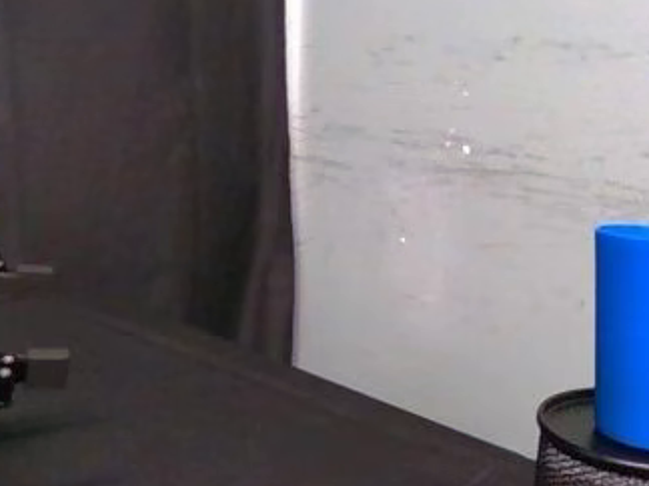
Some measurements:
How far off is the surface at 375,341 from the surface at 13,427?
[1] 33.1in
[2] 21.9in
2
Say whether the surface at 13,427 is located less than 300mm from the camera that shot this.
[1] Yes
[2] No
2
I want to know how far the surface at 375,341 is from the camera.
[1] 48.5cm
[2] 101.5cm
2
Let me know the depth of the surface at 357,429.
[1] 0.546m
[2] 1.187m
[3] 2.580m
1
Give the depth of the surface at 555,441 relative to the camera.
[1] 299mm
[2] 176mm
1
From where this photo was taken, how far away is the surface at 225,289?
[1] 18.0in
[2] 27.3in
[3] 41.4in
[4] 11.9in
3
